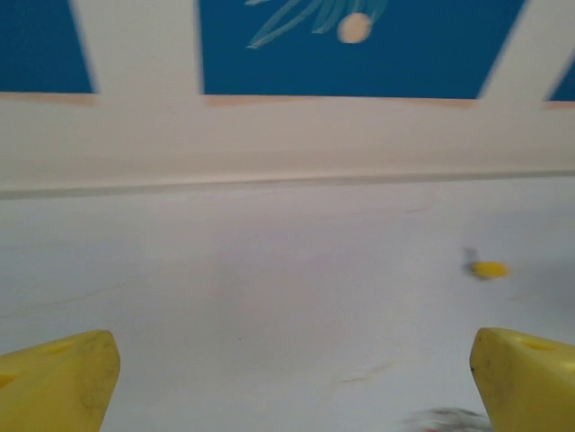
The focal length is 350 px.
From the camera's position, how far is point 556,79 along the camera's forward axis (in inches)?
21.55

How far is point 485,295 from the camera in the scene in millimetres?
421

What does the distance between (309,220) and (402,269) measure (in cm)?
13.6

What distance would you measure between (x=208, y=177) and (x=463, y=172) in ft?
1.46

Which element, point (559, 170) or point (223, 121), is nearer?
point (223, 121)

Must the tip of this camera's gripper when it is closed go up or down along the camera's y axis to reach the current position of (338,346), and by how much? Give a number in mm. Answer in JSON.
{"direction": "down", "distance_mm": 96}

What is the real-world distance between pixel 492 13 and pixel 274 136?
32.9 cm

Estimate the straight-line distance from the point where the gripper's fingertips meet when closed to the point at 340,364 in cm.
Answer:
27.4

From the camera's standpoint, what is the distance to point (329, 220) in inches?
19.34

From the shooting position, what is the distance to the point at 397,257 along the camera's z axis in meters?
0.45

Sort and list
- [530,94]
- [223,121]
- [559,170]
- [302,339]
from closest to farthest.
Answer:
[302,339] < [223,121] < [530,94] < [559,170]

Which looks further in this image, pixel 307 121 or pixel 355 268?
pixel 307 121

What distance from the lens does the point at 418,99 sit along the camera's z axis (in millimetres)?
523

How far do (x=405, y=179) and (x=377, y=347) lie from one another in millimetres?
322

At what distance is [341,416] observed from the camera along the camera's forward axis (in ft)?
1.00

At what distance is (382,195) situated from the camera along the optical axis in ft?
1.79

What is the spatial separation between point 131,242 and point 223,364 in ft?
0.63

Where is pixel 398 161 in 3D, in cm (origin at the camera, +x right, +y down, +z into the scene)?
(18.6, -9.1, 59.5)

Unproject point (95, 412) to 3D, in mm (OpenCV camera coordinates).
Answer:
(-47, 48, 85)

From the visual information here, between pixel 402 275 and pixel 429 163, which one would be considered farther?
pixel 429 163

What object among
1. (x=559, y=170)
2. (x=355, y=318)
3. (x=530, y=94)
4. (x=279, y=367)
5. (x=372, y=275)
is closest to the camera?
(x=279, y=367)

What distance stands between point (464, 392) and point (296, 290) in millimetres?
190

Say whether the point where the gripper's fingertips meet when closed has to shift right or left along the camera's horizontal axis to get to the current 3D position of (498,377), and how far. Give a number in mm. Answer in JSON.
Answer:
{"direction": "right", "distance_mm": 48}

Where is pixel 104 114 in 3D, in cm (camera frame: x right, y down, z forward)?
(-23.6, -12.9, 45.1)

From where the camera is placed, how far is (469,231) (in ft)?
1.65

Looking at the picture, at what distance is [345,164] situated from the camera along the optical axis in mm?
580

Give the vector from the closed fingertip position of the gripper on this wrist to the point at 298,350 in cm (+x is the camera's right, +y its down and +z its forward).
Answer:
(0.9, 9.7, 25.2)
